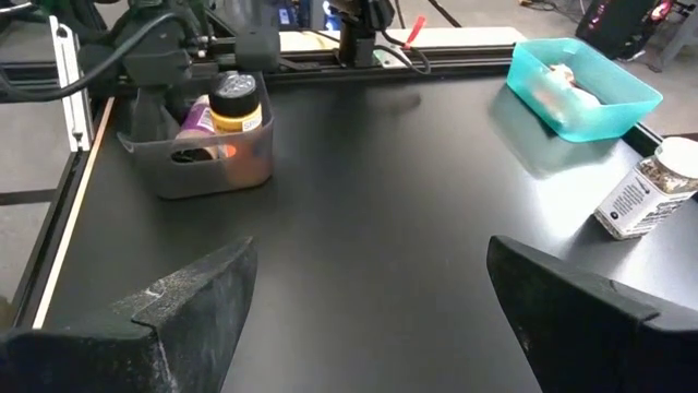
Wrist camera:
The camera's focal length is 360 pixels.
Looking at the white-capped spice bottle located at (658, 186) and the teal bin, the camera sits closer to the white-capped spice bottle.
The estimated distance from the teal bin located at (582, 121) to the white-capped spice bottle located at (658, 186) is 0.17 meters.
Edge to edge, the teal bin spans 0.20 meters.
